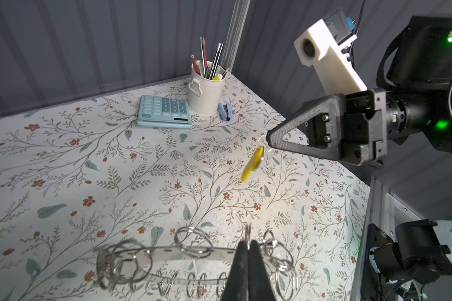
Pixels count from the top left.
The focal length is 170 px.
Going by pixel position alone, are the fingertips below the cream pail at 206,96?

Yes.

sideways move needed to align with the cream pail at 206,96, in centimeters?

Left by 10.4 cm.

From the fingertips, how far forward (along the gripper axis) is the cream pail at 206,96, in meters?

0.431 m.

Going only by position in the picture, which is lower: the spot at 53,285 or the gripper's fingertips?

The spot at 53,285.

